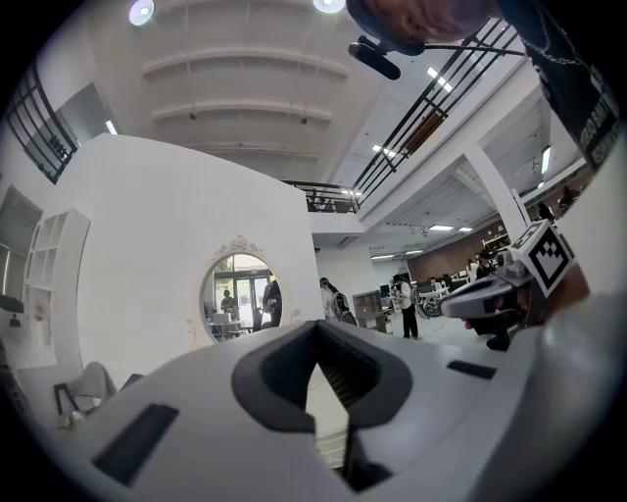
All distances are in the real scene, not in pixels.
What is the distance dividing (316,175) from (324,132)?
5.007 ft

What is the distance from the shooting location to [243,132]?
3395 millimetres

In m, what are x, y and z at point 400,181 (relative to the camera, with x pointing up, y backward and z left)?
(1.215, -2.261, -1.496)

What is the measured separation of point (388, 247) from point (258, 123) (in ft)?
18.973

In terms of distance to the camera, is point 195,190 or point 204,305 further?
point 195,190

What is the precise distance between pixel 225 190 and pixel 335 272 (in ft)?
11.378

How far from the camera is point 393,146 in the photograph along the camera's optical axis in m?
2.446

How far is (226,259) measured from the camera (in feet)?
2.586

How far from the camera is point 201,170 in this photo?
2.930ft

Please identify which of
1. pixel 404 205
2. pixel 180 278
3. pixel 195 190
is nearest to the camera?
pixel 180 278

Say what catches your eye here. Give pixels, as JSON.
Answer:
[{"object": "oval mirror", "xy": [241, 295]}]

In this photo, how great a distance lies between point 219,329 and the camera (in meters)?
0.664

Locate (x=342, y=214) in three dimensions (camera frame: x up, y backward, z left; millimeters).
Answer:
(803, -3163, -597)

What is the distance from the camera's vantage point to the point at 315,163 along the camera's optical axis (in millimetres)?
4973

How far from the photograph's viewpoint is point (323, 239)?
10.789 ft

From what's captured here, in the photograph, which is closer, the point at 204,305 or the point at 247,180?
the point at 204,305

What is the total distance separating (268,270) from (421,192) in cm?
266.8

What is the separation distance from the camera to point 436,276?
4.906 meters
